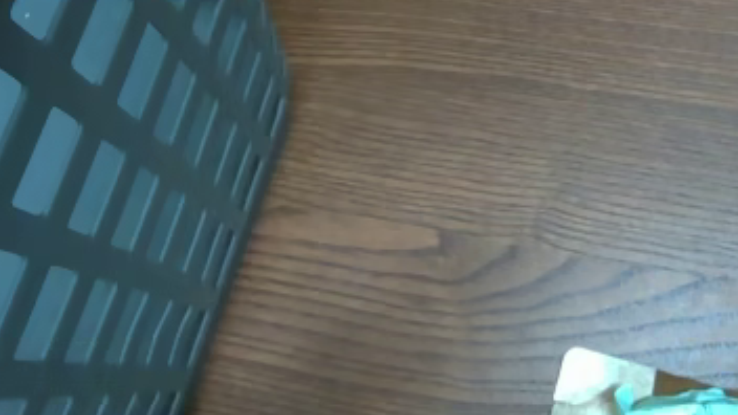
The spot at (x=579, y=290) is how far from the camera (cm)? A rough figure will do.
around 33 centimetres
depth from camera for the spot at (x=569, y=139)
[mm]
around 348 millimetres
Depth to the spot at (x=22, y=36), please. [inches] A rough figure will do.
around 7 inches
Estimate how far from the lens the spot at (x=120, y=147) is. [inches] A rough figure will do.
around 9 inches
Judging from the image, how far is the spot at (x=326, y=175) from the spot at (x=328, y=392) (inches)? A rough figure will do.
around 4 inches
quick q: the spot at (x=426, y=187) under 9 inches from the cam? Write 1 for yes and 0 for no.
0
